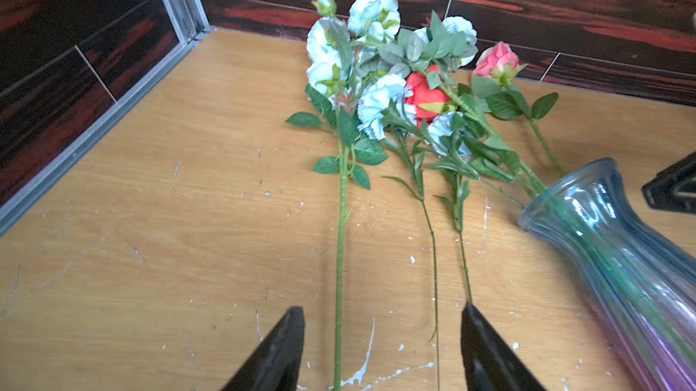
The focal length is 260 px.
> To crop the vase at pixel (662,302) out of this picture while leaving the red rose at pixel (425,96) in, which edge, right or left, should the crop come from?
right
> Rejecting the object shown higher in the frame, which of the vase at pixel (662,302) or the red rose at pixel (425,96) would be chosen?
the vase
> To push the vase at pixel (662,302) toward the gripper, which side of it should your hand go on, right or left, as seen from the camera?
right
